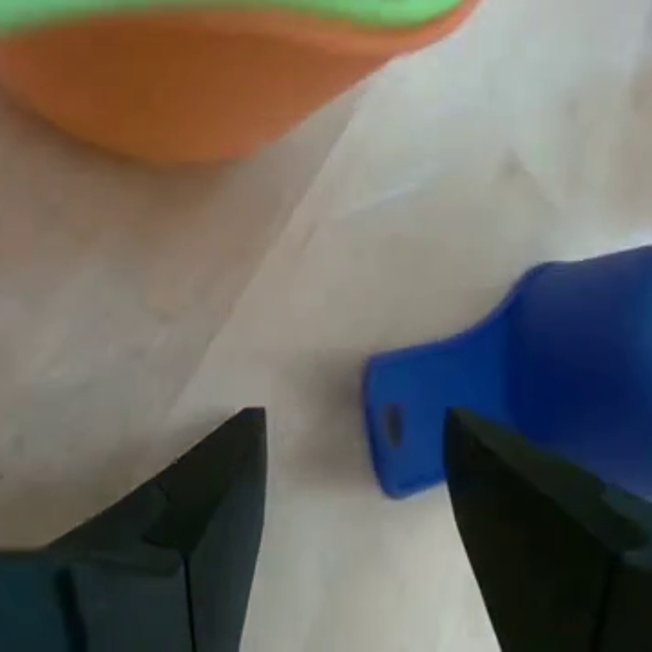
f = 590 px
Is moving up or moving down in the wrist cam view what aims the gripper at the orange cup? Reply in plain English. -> To be aimed dead at the orange cup, I should move in my camera view up.
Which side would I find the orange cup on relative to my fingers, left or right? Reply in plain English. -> Compared with the jaws, the orange cup is off to the left.
